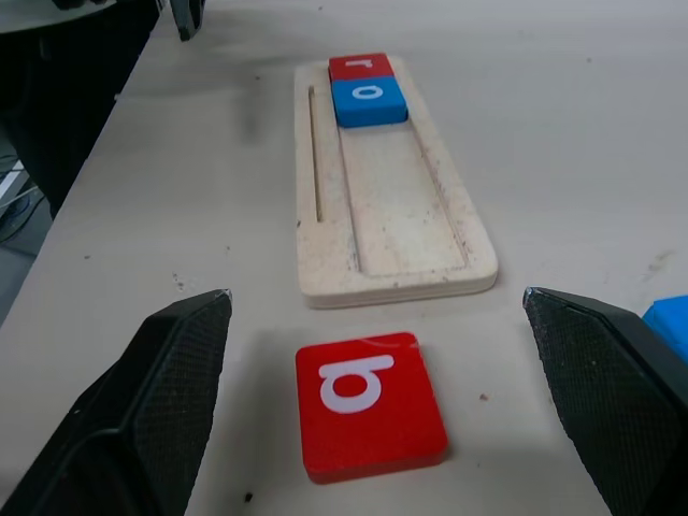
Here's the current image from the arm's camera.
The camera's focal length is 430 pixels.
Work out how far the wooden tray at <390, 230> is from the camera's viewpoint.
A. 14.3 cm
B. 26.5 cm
A

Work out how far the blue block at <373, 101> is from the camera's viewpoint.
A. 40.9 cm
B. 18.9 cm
B

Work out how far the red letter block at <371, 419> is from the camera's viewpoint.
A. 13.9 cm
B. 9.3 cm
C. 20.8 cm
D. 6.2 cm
B

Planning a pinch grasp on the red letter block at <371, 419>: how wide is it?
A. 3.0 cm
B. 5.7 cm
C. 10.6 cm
A

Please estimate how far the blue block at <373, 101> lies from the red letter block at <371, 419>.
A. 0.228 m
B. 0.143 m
B

